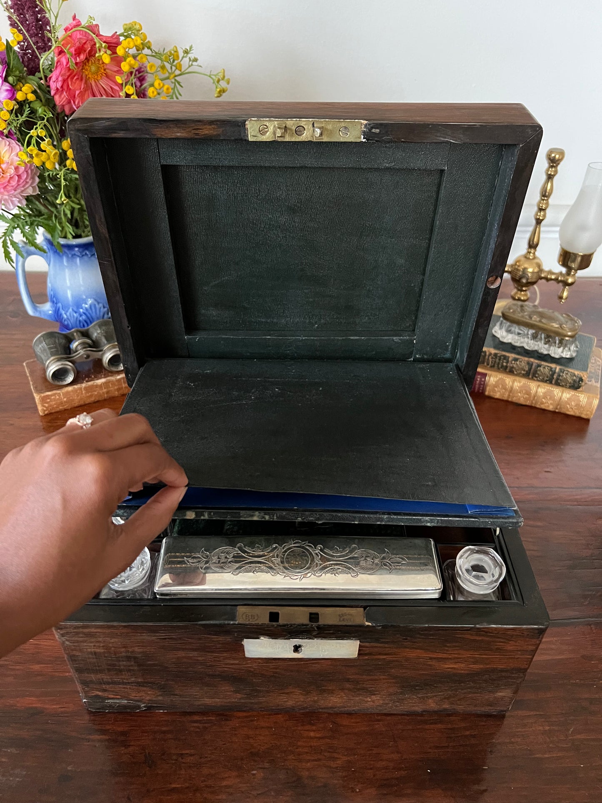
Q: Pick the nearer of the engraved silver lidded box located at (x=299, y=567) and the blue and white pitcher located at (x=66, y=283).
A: The engraved silver lidded box
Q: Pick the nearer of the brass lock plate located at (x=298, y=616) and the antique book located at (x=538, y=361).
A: The brass lock plate
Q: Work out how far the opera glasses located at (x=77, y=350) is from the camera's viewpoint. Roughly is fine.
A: Roughly 75 cm
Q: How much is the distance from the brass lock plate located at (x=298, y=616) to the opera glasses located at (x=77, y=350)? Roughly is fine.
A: Roughly 34 cm
